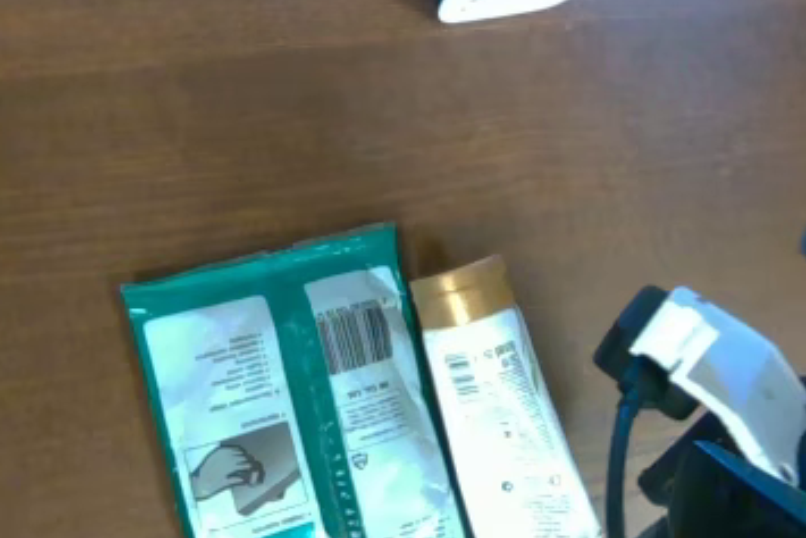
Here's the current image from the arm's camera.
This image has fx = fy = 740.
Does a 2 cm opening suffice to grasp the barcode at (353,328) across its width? no
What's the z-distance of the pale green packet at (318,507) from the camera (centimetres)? ~35 cm
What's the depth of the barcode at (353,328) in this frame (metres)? ~0.37 m
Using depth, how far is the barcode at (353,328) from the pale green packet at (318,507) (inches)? ~3 in
